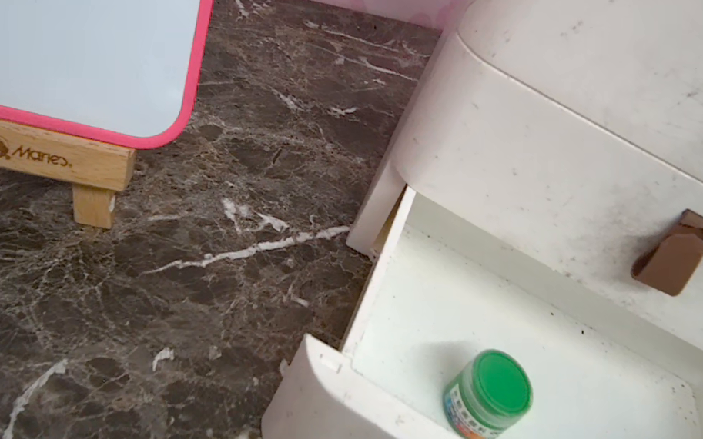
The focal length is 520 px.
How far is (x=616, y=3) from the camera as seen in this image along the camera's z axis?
7.56 inches

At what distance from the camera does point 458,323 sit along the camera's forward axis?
0.32m

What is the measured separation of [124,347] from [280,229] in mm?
113

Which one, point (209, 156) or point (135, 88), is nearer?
point (135, 88)

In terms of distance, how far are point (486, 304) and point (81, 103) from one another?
0.848 ft

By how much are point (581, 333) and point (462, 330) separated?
9.4 centimetres

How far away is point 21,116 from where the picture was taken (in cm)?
23.5

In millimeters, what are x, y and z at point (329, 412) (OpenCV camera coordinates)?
(-9, 67, 197)

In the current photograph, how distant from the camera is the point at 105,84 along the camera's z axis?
23.8 centimetres

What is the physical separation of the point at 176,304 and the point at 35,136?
3.98 inches

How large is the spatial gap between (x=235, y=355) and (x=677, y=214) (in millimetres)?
219

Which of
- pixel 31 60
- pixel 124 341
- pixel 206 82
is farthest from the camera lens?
pixel 206 82

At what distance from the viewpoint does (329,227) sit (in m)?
0.34

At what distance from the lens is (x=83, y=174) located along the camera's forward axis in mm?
242

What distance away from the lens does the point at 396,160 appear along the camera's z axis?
11.16 inches

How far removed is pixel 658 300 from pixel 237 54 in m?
0.35

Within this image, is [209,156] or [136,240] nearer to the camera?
[136,240]

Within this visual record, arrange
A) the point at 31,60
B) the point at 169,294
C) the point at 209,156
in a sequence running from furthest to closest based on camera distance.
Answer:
1. the point at 209,156
2. the point at 169,294
3. the point at 31,60

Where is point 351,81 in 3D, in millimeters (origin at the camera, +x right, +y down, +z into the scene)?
(-1, -117, 462)

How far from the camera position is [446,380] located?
0.29 meters

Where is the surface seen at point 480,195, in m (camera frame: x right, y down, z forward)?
(0.065, -0.012, 0.263)

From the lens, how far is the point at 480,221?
0.27 metres

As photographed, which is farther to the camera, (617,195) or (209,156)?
(209,156)
